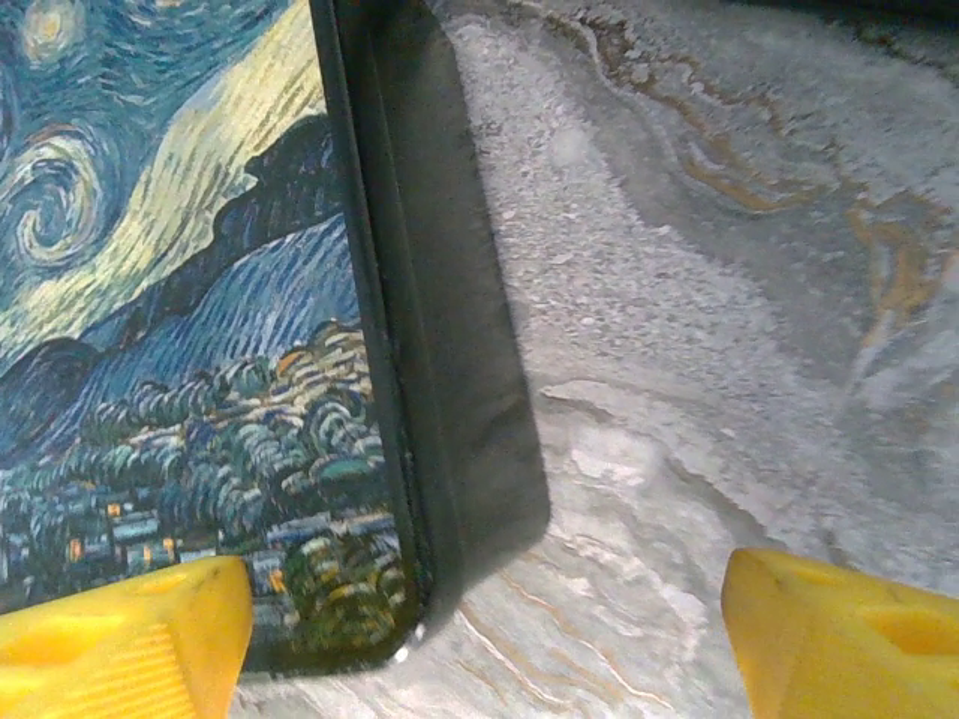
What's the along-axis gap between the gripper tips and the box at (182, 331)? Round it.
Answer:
The box at (182, 331): 3 centimeters.
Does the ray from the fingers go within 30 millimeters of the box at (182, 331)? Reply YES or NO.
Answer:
NO
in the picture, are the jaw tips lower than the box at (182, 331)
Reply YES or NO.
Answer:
YES.
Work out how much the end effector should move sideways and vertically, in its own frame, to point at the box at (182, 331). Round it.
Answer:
Go 6 centimeters left and 3 centimeters up.
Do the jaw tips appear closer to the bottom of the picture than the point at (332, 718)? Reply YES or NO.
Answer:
NO.
